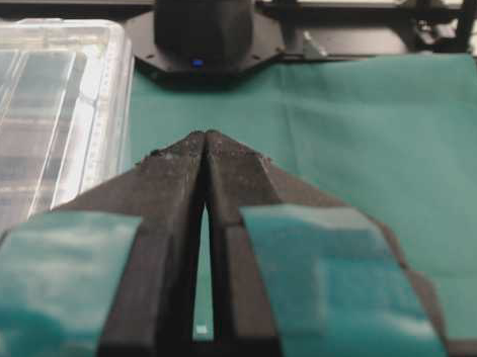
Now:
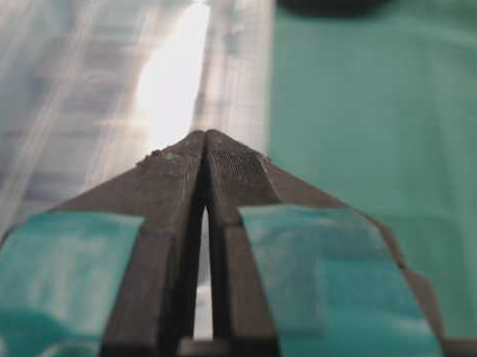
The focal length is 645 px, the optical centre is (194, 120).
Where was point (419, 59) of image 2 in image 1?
[283, 127]
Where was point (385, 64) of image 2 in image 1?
[251, 133]
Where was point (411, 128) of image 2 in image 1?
hidden
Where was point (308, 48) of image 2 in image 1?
[179, 120]
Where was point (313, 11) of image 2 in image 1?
[184, 87]
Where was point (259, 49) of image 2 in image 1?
[116, 110]
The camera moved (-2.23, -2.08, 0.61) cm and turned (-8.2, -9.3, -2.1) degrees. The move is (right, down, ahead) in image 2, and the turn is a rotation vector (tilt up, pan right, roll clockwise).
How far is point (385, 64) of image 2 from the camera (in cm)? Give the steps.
Same point in image 1: (251, 133)
Lens distortion: small
With the camera's turn undone = (251, 133) rotated by (8.2, 9.3, 2.1) degrees = (361, 43)
Parallax in x = 361 − 385 = -24 px
Pixels from centre = 361 − 194 = 167 px
Depth = (focal length × move right − pixels from centre × move ahead) ÷ parallax = (645 × (-2.23) − 167 × 0.61) ÷ (-24) = (-1438.35 − 101.87) ÷ (-24) = -1540.22 ÷ (-24) = 64.2 cm
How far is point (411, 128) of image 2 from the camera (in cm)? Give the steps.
Same point in image 1: hidden, so can't triangulate
Estimated depth ≈ 57.0 cm
